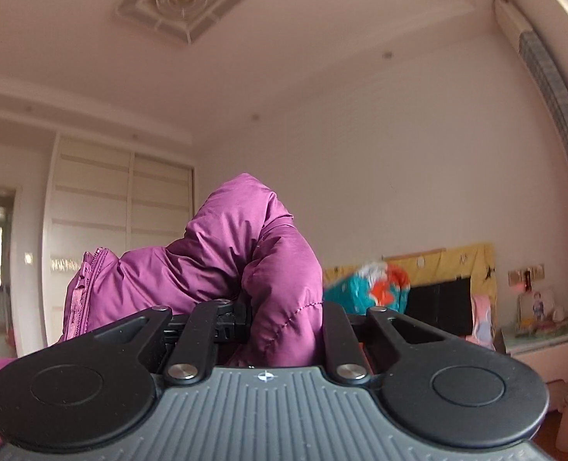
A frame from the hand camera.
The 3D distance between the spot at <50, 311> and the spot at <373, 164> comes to 2.71 m.
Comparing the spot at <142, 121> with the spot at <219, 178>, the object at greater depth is the spot at <219, 178>.
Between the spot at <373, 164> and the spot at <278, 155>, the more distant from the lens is the spot at <278, 155>.
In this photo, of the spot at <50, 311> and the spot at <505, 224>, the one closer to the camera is the spot at <505, 224>.
